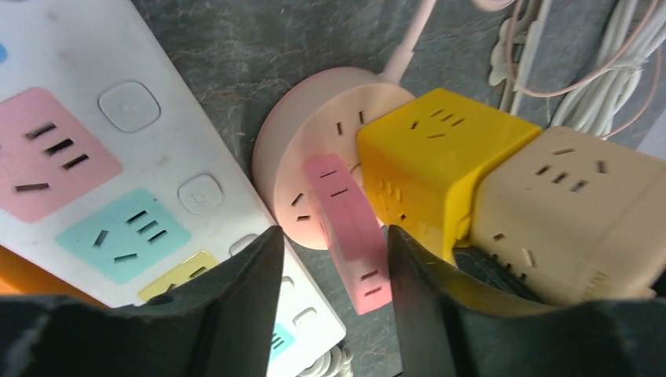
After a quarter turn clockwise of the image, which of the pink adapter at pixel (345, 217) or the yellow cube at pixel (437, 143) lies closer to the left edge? the pink adapter
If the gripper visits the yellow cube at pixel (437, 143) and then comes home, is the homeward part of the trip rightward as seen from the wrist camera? no
